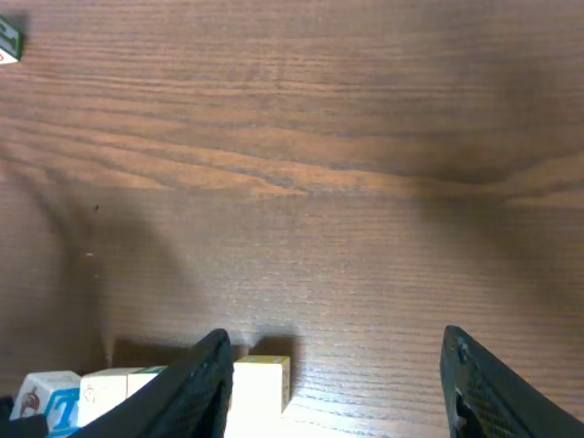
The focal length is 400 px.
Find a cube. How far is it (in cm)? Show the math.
Pixel: (48, 396)
Endpoints: (16, 401), (76, 404)
Apparent span = √((76 − 16)² + (404 − 401)²) = 60 px
Actual span ≈ 3.7 cm
Distance from the camera = focal length × actual span / apparent span = 400 × 3.7 / 60 = 24.7 cm
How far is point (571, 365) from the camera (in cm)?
25.0
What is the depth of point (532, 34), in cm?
29.5
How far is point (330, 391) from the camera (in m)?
0.259
